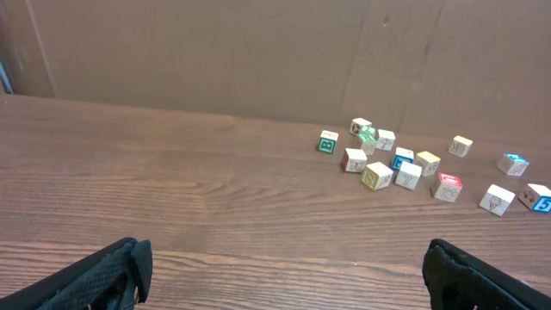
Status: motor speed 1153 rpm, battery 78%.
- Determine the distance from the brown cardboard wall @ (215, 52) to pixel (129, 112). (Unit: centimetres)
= 21.7
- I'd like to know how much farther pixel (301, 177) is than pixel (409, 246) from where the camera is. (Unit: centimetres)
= 10.3
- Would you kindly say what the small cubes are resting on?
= The small cubes are resting on a brown wood-grain surface.
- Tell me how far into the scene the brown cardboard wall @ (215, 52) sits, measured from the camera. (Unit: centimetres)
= 57.3
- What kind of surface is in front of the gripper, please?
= A brown wood-grain tabletop
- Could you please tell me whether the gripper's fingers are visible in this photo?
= Yes, they are
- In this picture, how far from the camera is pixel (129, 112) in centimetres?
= 57.4
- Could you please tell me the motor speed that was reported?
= 1153 rpm
